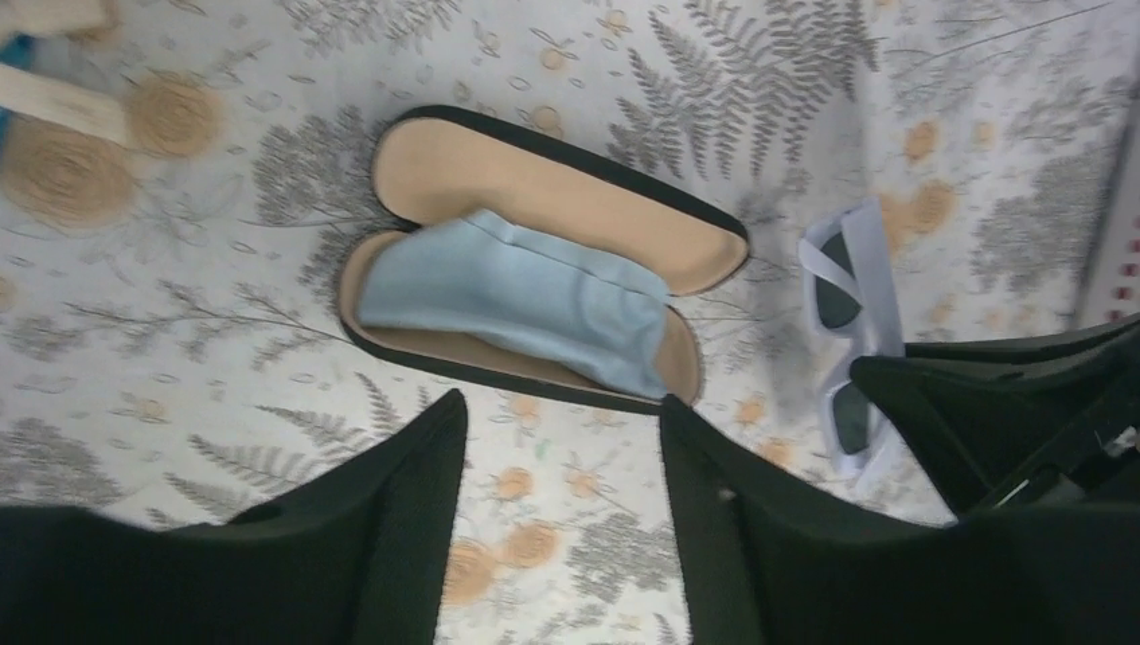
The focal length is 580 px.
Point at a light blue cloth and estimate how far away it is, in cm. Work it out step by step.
Location: (511, 297)
Edge pixels: (379, 255), (664, 330)
Size in pixels = √((664 − 379)² + (330 − 255)²) = 295 px
Actual size ≈ 13.2 cm
Distance = focal length × actual size / size in pixels = 580 × 13.2 / 295 = 26.0 cm
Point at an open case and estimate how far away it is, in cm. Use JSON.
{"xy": [565, 202], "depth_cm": 24.2}
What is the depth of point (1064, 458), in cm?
18.3
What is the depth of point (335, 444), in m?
0.260
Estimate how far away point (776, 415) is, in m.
0.334
